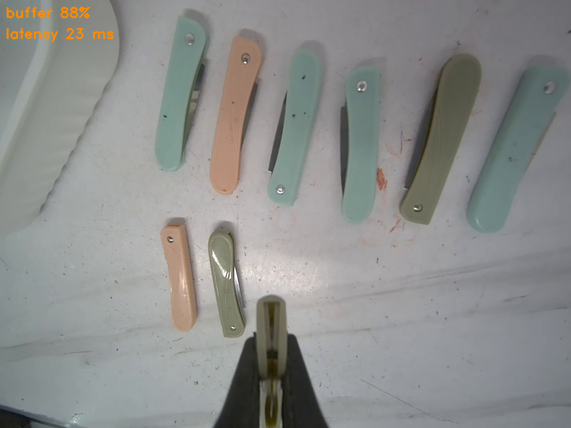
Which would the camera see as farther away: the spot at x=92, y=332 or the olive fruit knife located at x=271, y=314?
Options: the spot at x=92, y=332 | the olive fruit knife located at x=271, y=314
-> the spot at x=92, y=332
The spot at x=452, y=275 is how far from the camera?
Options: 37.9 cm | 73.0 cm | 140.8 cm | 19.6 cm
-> 19.6 cm
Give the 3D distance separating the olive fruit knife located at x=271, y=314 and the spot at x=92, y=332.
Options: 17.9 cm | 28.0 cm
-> 28.0 cm
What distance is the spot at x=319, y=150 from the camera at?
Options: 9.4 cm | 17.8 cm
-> 17.8 cm
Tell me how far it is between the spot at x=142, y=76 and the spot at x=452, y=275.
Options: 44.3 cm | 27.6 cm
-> 27.6 cm
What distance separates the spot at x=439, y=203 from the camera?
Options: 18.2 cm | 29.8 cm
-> 18.2 cm
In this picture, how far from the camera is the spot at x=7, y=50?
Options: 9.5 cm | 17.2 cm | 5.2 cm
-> 17.2 cm
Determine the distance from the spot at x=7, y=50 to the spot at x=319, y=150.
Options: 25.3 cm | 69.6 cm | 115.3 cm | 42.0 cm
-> 25.3 cm
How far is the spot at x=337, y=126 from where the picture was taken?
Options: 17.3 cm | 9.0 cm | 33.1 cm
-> 17.3 cm
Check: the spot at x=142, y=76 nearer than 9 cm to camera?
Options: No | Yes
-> No
